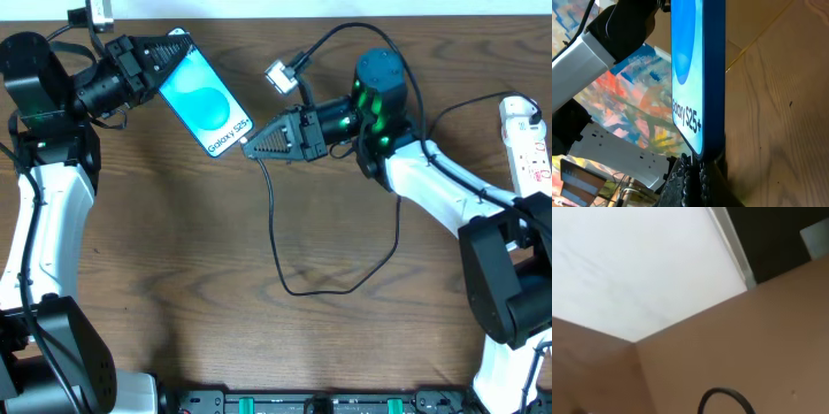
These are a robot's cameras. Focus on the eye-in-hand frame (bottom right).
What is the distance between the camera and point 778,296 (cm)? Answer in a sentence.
Measured from the camera, point 778,296 is 103 cm away.

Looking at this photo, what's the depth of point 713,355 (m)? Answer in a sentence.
The z-distance from the camera to point 713,355 is 1.05 m.

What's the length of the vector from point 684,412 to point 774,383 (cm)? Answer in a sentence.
A straight line from point 684,412 to point 774,383 would be 25 cm long.

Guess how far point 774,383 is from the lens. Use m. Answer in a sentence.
From the lens, point 774,383 is about 0.98 m away.

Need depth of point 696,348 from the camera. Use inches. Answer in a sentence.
Point 696,348 has a depth from the camera of 42 in.

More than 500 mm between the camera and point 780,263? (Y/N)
Y

